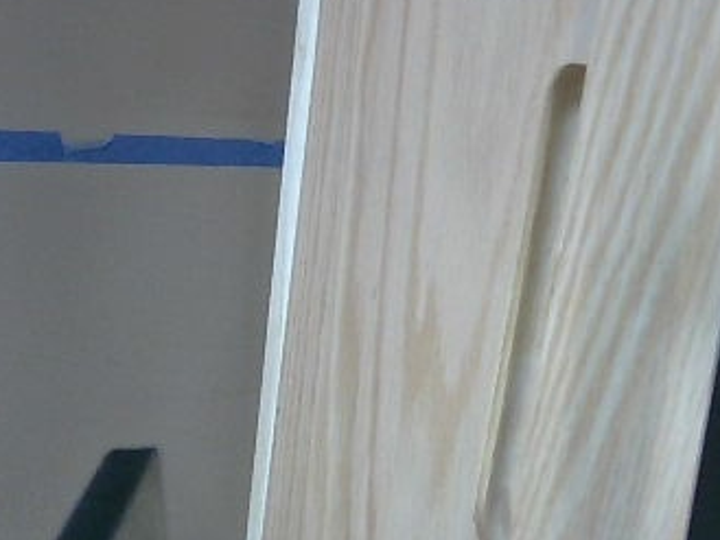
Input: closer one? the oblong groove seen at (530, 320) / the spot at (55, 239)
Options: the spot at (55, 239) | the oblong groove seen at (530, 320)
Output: the oblong groove seen at (530, 320)
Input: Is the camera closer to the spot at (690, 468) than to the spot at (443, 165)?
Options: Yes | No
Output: Yes
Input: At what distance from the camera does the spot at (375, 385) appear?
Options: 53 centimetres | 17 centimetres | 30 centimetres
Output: 30 centimetres
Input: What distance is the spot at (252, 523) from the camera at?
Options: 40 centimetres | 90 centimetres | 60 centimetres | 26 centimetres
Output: 40 centimetres
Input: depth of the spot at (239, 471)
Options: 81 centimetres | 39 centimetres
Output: 39 centimetres
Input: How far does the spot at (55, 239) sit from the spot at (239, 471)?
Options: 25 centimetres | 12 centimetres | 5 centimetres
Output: 12 centimetres
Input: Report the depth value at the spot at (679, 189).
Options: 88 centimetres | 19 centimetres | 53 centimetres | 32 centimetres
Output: 19 centimetres
